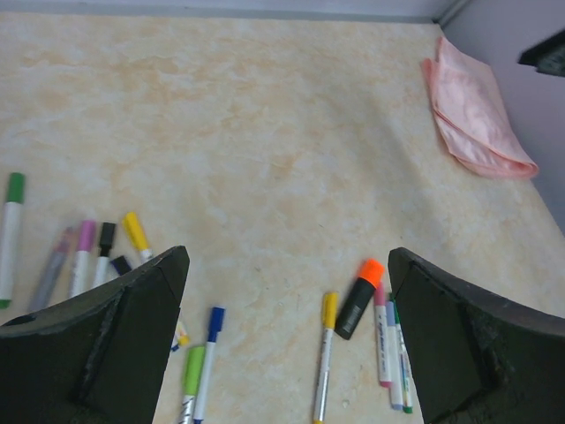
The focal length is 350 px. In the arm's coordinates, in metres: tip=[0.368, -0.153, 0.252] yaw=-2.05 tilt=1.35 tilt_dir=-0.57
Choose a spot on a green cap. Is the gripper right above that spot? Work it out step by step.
Green cap: pixel (16, 185)
Going straight down, the gripper lands at: (205, 327)
Gap right in the picture ≈ -0.189 m
Gap up in the picture ≈ 0.112 m
Picture right, in the arm's axes = (cos(yaw), sin(yaw)) = (cos(-2.05), sin(-2.05)) = (-0.461, -0.887)
Picture up, in the arm's axes = (-sin(yaw), cos(yaw)) = (0.887, -0.461)
Move = gap right × picture right + gap up × picture up = -0.189 × (-0.461, -0.887) + 0.112 × (0.887, -0.461) = (0.186, 0.116) m
Target = tip + move = (0.368, -0.153) + (0.186, 0.116) = (0.554, -0.037) m
Length of the move = √(0.186² + 0.116²) = 0.219 m
Lined up (within 0.02 m)? 0.219 ≥ 0.02, so no
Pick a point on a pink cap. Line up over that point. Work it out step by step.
Pink cap: pixel (89, 225)
Going straight down, the gripper lands at: (205, 327)
Gap right in the picture ≈ -0.121 m
Gap up in the picture ≈ 0.083 m
Picture right, in the arm's axes = (cos(yaw), sin(yaw)) = (cos(-2.05), sin(-2.05)) = (-0.461, -0.887)
Picture up, in the arm's axes = (-sin(yaw), cos(yaw)) = (0.887, -0.461)
Move = gap right × picture right + gap up × picture up = -0.121 × (-0.461, -0.887) + 0.083 × (0.887, -0.461) = (0.129, 0.069) m
Target = tip + move = (0.368, -0.153) + (0.129, 0.069) = (0.497, -0.084) m
Length of the move = √(0.129² + 0.069²) = 0.146 m
Lined up to begin with (within 0.02 m)? 0.146 ≥ 0.02, so no
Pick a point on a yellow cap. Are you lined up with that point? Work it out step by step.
Yellow cap: pixel (330, 298)
Going straight down, the gripper lands at: (205, 327)
Gap right in the picture ≈ 0.141 m
Gap up in the picture ≈ 0.041 m
Picture right, in the arm's axes = (cos(yaw), sin(yaw)) = (cos(-2.05), sin(-2.05)) = (-0.461, -0.887)
Picture up, in the arm's axes = (-sin(yaw), cos(yaw)) = (0.887, -0.461)
Move = gap right × picture right + gap up × picture up = 0.141 × (-0.461, -0.887) + 0.041 × (0.887, -0.461) = (-0.029, -0.144) m
Target = tip + move = (0.368, -0.153) + (-0.029, -0.144) = (0.339, -0.297) m
Length of the move = √((-0.029)² + (-0.144)²) = 0.147 m
Lined up (within 0.02 m)? 0.147 ≥ 0.02, so no
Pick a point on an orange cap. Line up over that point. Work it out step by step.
Orange cap: pixel (372, 271)
Going straight down, the gripper lands at: (205, 327)
Gap right in the picture ≈ 0.199 m
Gap up in the picture ≈ 0.077 m
Picture right, in the arm's axes = (cos(yaw), sin(yaw)) = (cos(-2.05), sin(-2.05)) = (-0.461, -0.887)
Picture up, in the arm's axes = (-sin(yaw), cos(yaw)) = (0.887, -0.461)
Move = gap right × picture right + gap up × picture up = 0.199 × (-0.461, -0.887) + 0.077 × (0.887, -0.461) = (-0.023, -0.212) m
Target = tip + move = (0.368, -0.153) + (-0.023, -0.212) = (0.345, -0.365) m
Length of the move = √((-0.023)² + (-0.212)²) = 0.213 m
Lined up to begin with (within 0.02 m)? 0.213 ≥ 0.02, so no
